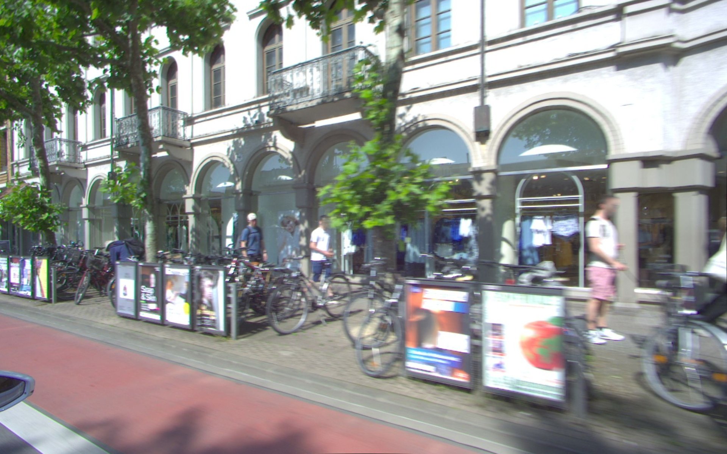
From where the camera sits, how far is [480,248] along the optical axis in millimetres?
7983

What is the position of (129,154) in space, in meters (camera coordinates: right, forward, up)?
(-9.36, 14.83, 3.04)

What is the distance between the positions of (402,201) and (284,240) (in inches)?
312

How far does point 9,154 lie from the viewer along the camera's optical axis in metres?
22.3

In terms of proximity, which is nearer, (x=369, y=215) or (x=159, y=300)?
(x=369, y=215)

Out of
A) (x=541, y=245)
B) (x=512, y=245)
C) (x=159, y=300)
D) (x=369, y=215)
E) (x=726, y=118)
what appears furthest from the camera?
(x=512, y=245)

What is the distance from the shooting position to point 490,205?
25.8ft

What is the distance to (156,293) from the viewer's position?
5.94 meters

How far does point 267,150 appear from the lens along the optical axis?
11141 mm

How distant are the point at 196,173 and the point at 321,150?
530 centimetres

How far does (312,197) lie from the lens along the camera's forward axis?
1045 centimetres

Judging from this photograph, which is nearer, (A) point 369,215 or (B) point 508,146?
(A) point 369,215

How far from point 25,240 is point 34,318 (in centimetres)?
1833

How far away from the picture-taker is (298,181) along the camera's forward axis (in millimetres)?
10447

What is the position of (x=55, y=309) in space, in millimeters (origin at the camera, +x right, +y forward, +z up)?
(-6171, 7432, -1446)

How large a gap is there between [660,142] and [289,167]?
897 centimetres

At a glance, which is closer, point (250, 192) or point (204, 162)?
point (250, 192)

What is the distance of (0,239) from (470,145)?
2742 centimetres

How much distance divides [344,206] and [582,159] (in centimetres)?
634

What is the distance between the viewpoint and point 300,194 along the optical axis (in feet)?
34.2

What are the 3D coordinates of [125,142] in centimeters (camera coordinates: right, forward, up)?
(-840, 1310, 311)

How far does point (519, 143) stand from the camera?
8111mm

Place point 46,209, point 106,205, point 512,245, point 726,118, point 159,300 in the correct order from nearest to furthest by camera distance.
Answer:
1. point 159,300
2. point 726,118
3. point 512,245
4. point 46,209
5. point 106,205
